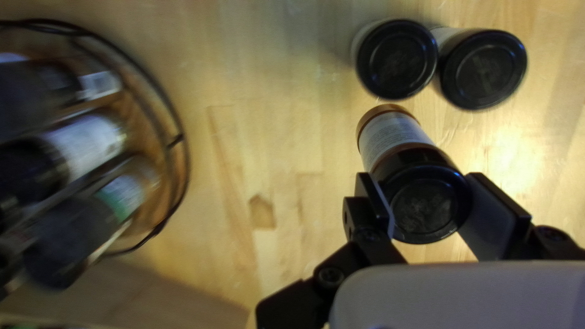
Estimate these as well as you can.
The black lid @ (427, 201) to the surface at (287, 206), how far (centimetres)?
~21.6 cm
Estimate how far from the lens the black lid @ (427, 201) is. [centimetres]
~15.1 cm
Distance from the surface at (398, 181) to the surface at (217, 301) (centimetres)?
~35.6 cm
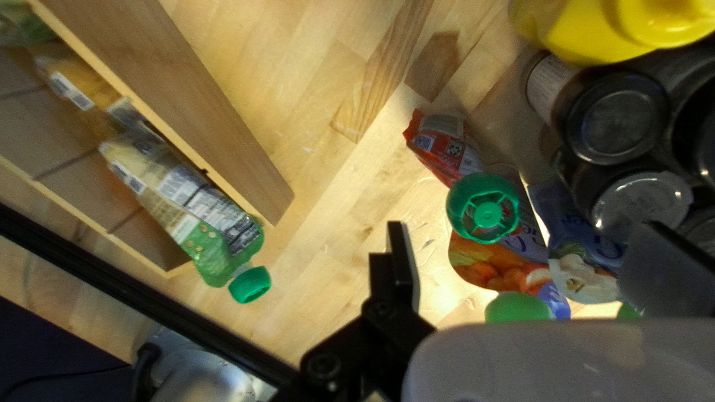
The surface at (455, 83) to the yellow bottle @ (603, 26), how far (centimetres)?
~13.8 cm
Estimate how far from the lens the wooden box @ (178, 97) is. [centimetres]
~26.9 cm
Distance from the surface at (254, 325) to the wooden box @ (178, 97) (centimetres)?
~27.2 cm
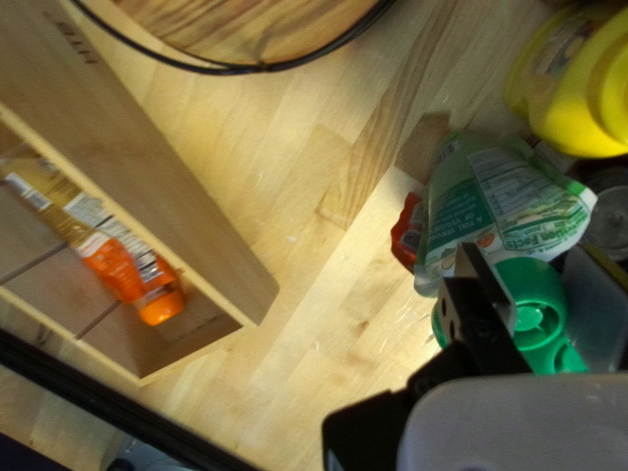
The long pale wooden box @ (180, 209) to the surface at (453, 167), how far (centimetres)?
~18.1 cm
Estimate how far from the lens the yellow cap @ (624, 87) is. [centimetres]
~14.3 cm
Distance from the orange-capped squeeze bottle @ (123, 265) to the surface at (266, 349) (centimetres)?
~13.6 cm
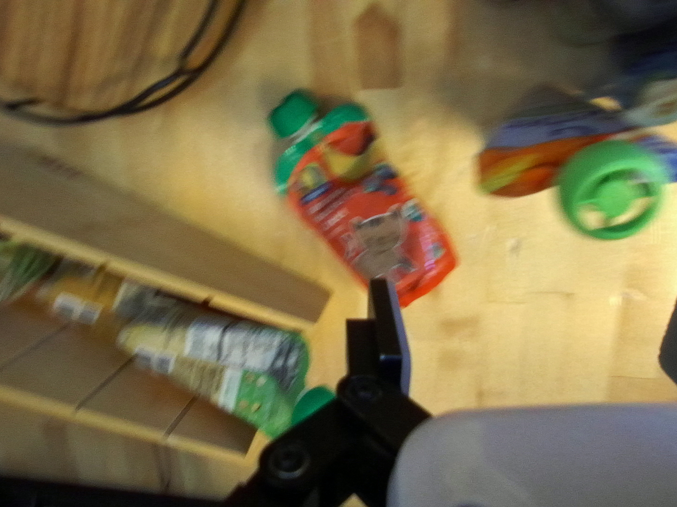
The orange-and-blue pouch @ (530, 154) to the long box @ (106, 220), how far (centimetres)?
~25.5 cm
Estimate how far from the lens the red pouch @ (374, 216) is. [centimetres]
~30.6 cm
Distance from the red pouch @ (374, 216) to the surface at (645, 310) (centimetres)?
~18.4 cm
